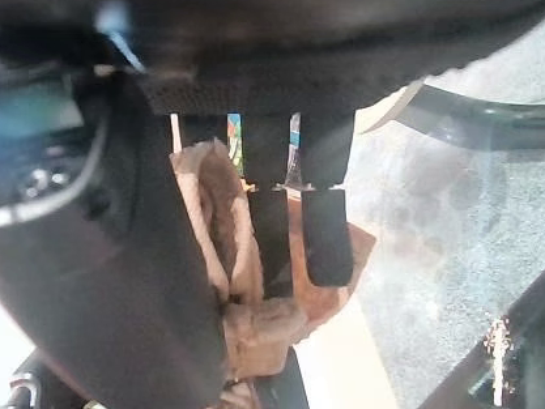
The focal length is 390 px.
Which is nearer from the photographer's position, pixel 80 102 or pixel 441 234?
pixel 80 102

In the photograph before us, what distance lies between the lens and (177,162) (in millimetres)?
96

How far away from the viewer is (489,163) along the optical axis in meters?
0.723

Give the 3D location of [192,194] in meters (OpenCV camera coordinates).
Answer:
(-0.020, -0.003, 0.094)

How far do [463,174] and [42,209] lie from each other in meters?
0.808

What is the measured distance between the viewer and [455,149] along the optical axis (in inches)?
31.01

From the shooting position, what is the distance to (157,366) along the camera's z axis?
7.4 cm

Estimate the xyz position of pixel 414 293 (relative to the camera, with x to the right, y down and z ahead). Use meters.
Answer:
(0.272, 0.172, 0.785)

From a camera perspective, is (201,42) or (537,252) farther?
(537,252)

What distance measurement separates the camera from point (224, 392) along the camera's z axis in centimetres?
11.5

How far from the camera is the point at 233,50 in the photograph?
2.23 inches

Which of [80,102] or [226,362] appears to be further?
[226,362]

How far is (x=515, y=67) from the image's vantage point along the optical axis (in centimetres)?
74.7

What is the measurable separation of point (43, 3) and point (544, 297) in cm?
29.2

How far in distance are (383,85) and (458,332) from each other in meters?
0.729

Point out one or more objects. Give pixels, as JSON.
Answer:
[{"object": "cloth", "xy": [228, 224]}]

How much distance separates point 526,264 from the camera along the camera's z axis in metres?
0.638

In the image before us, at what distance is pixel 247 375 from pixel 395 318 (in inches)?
29.97
